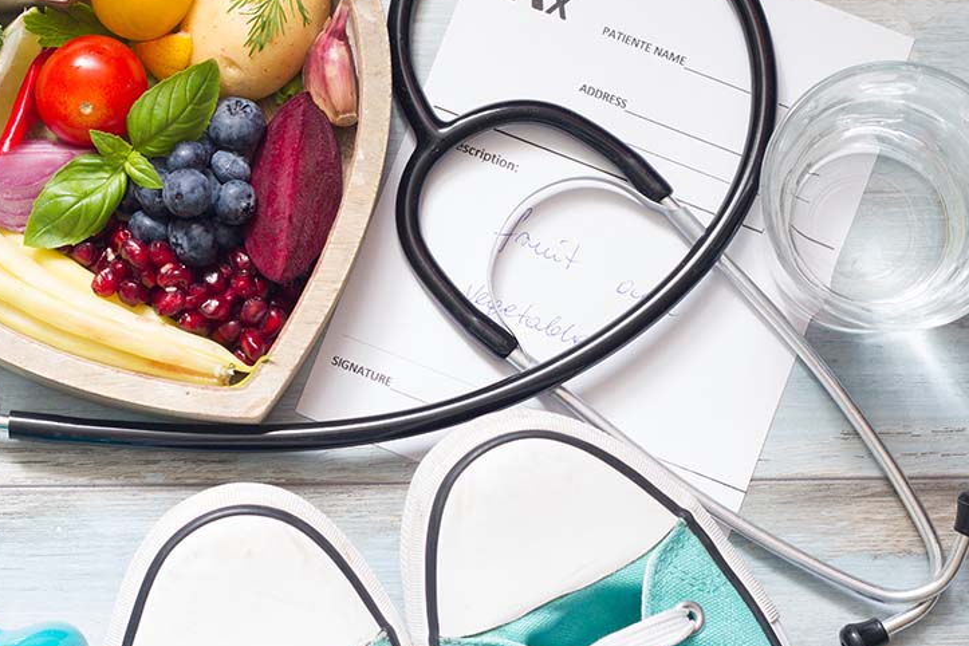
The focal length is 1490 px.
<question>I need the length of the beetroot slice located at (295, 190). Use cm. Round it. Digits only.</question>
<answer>6</answer>
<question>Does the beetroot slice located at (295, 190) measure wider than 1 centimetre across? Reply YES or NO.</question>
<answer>YES</answer>
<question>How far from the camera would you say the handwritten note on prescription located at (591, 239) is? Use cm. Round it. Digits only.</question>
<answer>49</answer>
